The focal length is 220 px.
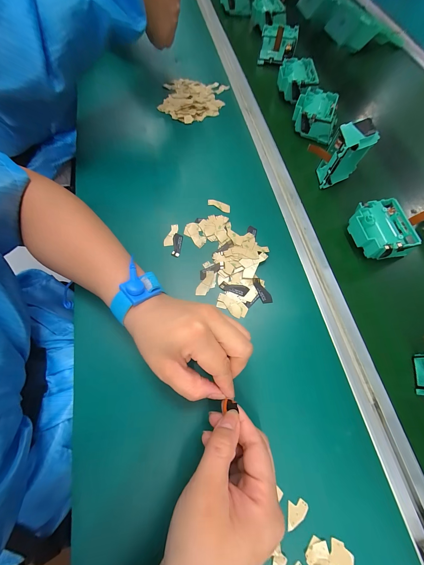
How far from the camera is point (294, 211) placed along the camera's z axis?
12.84 inches

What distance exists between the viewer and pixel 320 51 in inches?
20.26

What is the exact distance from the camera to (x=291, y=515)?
204mm

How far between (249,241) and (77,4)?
320 mm

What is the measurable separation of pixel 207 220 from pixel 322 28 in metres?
0.583

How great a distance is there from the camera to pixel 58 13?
230 mm

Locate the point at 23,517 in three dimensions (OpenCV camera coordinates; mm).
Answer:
(-215, 269, 249)

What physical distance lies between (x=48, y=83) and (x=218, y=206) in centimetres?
24.8

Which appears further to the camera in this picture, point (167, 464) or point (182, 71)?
point (182, 71)

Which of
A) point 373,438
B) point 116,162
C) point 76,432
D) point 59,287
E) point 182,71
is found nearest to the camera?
point 373,438

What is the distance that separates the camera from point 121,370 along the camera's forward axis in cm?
26.6

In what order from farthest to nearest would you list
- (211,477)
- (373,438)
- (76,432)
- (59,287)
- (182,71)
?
(182,71)
(59,287)
(76,432)
(373,438)
(211,477)

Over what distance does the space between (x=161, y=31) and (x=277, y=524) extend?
0.730 metres

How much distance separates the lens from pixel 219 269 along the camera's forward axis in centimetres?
29.1

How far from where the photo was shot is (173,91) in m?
0.430

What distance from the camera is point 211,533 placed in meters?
0.133

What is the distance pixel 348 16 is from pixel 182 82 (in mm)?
369

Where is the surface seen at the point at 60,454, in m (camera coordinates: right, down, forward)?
(-0.184, 0.209, 0.264)

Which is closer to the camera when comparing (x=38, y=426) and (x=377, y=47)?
(x=38, y=426)

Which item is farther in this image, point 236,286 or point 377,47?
point 377,47

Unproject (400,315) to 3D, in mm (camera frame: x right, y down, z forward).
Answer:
(269, 47, 310)

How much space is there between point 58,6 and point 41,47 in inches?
1.67

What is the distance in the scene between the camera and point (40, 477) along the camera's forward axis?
251 mm
